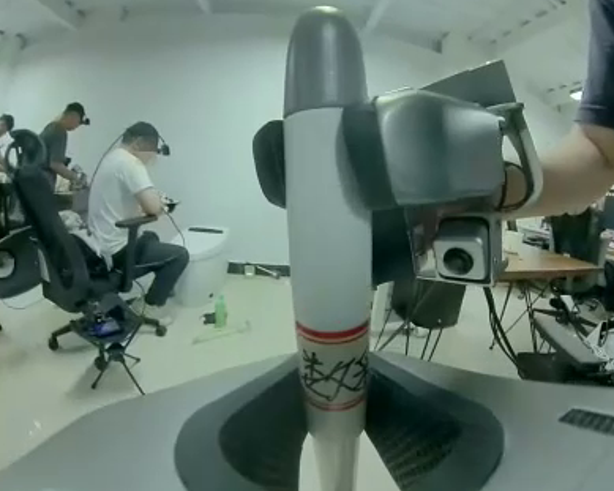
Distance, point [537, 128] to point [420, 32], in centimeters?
about 218.8 cm
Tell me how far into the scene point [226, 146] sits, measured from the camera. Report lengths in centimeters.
about 208.5 cm
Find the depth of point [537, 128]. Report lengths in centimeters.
about 224.0 cm
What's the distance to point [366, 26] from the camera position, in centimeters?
about 180.9 cm
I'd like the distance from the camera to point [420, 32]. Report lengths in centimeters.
about 189.3 cm
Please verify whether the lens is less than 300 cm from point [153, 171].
yep
